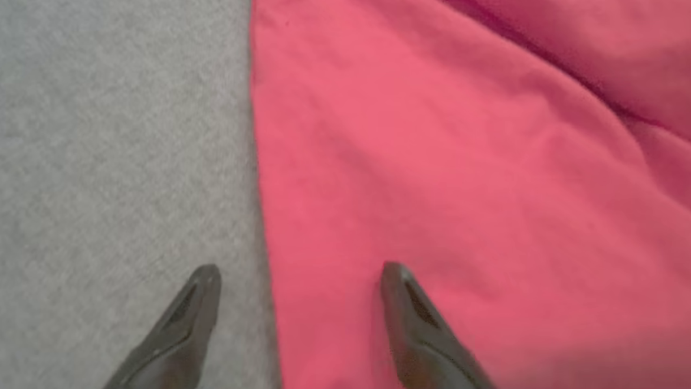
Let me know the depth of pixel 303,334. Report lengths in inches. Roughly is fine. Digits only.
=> 3
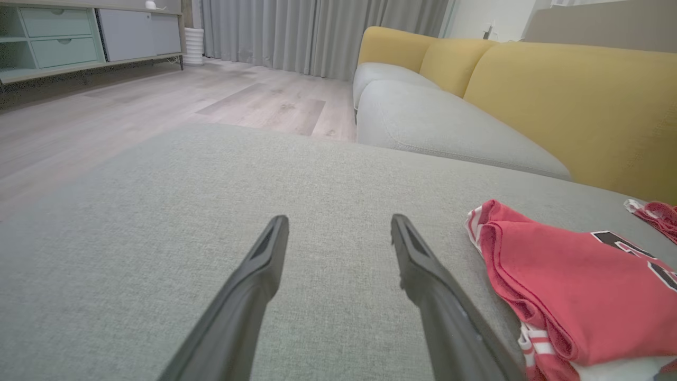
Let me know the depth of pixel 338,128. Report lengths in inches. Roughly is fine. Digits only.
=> 68
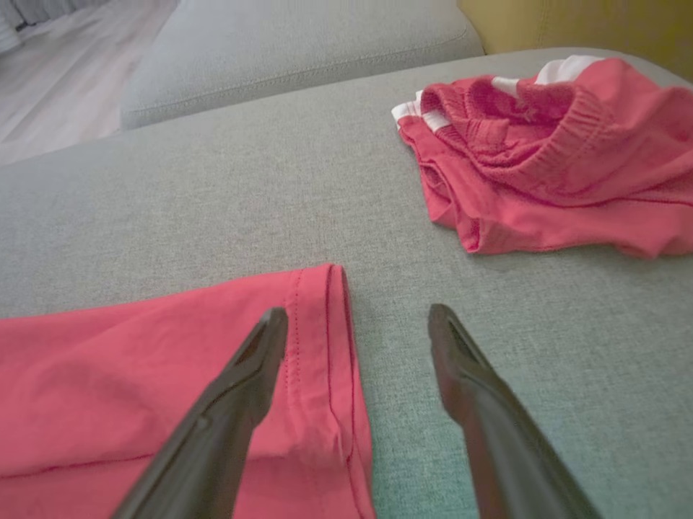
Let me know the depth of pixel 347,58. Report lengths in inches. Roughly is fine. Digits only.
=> 19
